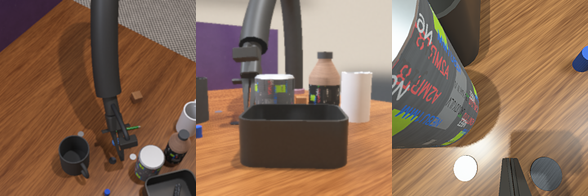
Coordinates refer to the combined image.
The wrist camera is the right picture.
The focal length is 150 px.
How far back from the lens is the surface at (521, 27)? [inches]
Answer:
6 in.
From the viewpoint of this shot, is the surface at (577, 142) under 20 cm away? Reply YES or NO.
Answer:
YES.
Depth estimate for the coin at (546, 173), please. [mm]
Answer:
117 mm.
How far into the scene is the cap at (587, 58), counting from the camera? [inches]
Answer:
5 in.
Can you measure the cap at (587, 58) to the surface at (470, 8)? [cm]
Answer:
11 cm.
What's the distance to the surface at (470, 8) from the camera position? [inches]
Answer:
5 in.
